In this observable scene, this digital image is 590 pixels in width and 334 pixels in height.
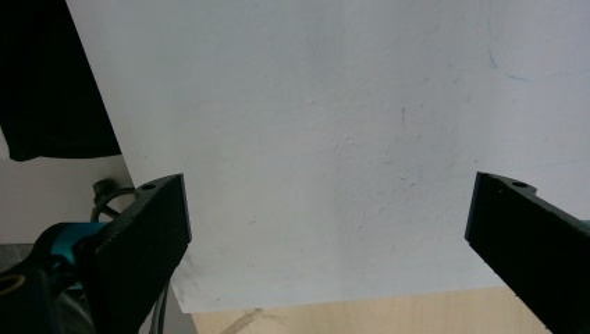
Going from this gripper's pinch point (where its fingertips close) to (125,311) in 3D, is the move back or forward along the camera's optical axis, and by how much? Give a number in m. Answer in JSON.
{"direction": "back", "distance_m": 0.046}

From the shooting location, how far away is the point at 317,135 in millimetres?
247

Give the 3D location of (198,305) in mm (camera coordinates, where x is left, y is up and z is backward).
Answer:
(101, -146, -317)

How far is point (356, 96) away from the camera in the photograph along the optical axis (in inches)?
9.26

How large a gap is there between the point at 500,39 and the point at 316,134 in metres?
0.150

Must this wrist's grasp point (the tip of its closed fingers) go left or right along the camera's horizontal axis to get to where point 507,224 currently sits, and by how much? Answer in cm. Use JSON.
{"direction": "right", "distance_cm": 5.0}

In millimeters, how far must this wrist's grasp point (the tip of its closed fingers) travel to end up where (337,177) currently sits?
150

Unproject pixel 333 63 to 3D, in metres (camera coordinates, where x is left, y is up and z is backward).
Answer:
(-0.029, 0.078, -0.227)

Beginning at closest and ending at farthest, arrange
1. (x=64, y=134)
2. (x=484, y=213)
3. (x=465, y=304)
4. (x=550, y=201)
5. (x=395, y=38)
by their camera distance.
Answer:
(x=484, y=213)
(x=395, y=38)
(x=550, y=201)
(x=465, y=304)
(x=64, y=134)

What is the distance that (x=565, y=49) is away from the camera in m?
0.218

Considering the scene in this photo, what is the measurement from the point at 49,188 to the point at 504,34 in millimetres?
1267

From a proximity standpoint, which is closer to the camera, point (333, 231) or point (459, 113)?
point (459, 113)

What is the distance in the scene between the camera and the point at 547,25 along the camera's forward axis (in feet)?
0.699

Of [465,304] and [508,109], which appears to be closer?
[508,109]

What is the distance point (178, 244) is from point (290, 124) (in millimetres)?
165

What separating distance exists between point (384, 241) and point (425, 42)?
17.1 centimetres

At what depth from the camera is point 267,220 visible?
0.908 feet

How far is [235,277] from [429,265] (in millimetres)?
188

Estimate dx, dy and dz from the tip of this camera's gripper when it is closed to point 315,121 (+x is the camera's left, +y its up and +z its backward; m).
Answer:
(-0.008, 0.042, -0.131)

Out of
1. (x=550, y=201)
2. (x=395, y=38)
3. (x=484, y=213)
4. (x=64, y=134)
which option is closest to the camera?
(x=484, y=213)

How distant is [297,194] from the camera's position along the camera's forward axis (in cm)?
26.6

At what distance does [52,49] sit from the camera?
0.928 feet

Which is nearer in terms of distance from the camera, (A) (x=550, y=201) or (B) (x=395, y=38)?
(B) (x=395, y=38)

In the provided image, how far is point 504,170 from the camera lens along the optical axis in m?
0.251

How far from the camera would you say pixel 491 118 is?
0.777ft

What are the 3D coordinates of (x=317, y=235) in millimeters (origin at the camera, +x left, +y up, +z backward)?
(-22, -64, -280)

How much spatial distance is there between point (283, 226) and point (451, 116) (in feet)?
0.555
